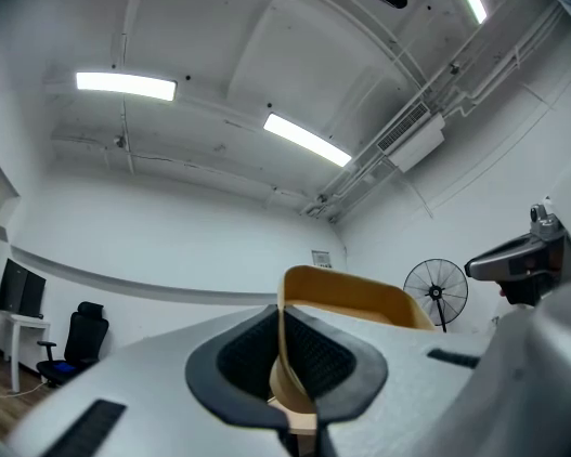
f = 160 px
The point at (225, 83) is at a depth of 1.48m.
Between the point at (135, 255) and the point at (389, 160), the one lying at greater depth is the point at (389, 160).
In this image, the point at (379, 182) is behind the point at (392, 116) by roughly 0.83m.
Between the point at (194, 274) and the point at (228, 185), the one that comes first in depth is the point at (194, 274).
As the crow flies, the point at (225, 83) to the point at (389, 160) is 2.75m.
